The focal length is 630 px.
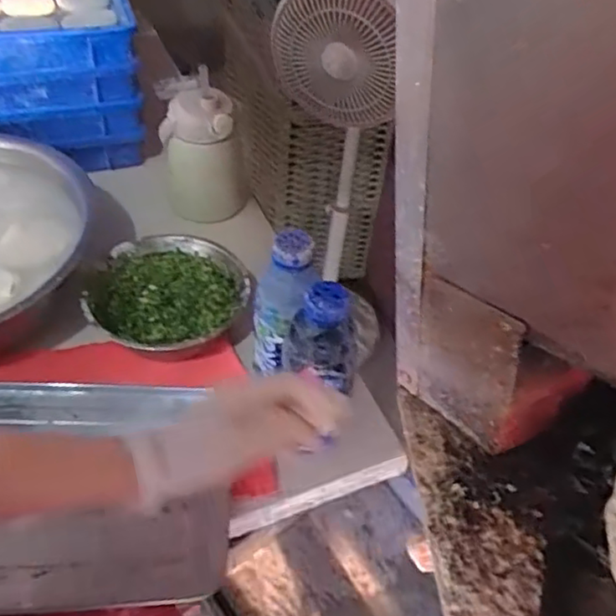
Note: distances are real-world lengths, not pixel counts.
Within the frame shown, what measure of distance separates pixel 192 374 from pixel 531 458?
1.261 feet

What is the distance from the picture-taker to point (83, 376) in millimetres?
731

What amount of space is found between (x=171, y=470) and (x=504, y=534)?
0.938 feet

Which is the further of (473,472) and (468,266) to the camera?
(473,472)

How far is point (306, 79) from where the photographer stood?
1.022m

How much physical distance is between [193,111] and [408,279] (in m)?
0.453

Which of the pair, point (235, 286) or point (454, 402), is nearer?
point (454, 402)

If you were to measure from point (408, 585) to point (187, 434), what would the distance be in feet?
1.857

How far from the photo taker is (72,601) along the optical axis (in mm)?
539

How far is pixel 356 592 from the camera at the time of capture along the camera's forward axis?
2.821ft

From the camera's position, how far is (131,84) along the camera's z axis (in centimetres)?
89.3

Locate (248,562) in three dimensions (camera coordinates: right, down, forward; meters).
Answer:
(-0.080, 0.344, 0.868)

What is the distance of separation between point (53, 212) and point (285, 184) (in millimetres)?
863

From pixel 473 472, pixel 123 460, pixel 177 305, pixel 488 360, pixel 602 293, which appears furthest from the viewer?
pixel 177 305

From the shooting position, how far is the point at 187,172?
0.895 metres

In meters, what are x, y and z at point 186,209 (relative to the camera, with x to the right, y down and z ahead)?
(-0.183, -0.149, 0.942)

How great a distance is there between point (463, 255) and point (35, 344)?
524 mm

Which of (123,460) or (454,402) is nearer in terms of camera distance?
(123,460)

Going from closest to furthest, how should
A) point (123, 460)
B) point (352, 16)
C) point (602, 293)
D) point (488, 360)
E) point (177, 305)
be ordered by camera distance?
point (602, 293), point (123, 460), point (488, 360), point (177, 305), point (352, 16)

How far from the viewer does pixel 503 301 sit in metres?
0.452

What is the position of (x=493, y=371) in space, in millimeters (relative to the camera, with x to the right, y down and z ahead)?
(149, 50, 512)

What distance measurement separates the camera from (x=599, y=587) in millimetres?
432

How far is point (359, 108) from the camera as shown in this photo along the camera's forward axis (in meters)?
1.024
